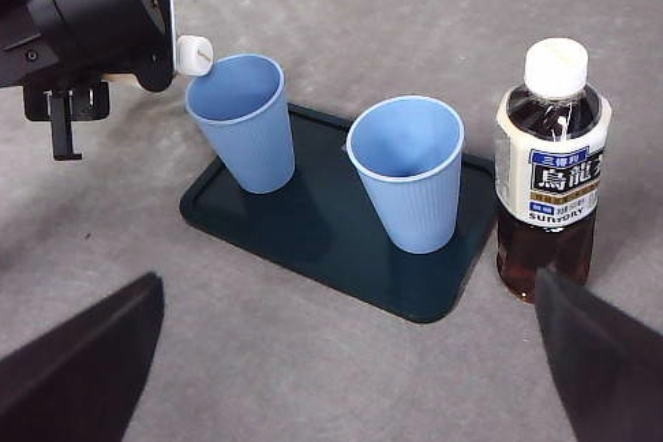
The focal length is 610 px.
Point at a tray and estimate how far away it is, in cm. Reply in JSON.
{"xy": [315, 227], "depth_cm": 52.0}
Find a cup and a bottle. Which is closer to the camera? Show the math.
Cup: at (236, 102), depth ≈ 54.0 cm
Bottle: at (551, 120), depth ≈ 33.2 cm
Depths: 33.2 < 54.0
Closer: bottle
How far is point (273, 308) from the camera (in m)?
0.48
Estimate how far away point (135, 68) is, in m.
0.42
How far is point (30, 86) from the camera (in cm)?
40.6
